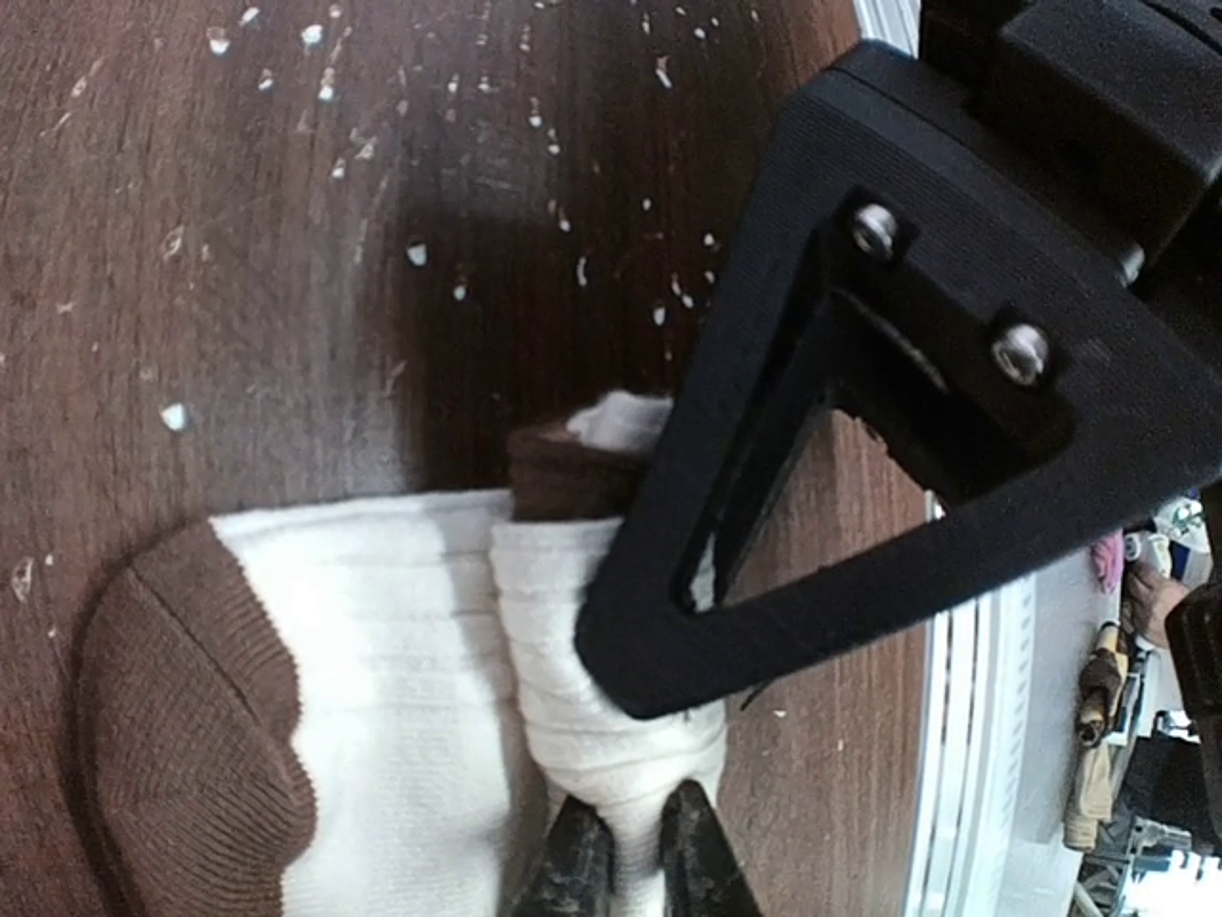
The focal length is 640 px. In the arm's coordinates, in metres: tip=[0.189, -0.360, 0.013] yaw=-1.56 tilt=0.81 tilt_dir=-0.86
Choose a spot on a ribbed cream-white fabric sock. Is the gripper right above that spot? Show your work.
Ribbed cream-white fabric sock: at (375, 591)
Going straight down, the gripper lands at: (589, 786)
Offset right in the picture ≈ -0.037 m
Offset up in the picture ≈ 0.036 m
Picture right, in the arm's axes = (cos(yaw), sin(yaw)) = (cos(-1.56), sin(-1.56)) = (0.011, -1.000)
Picture up, in the arm's axes = (-sin(yaw), cos(yaw)) = (1.000, 0.011)
Move = offset right × picture right + offset up × picture up = -0.037 × (0.011, -1.000) + 0.036 × (1.000, 0.011) = (0.036, 0.037) m
Goal = tip + move = (0.189, -0.360) + (0.036, 0.037) = (0.225, -0.323) m
Length of the move = √(0.036² + 0.037²) = 0.052 m
Lined up (within 0.02 m)? 0.052 ≥ 0.02, so no
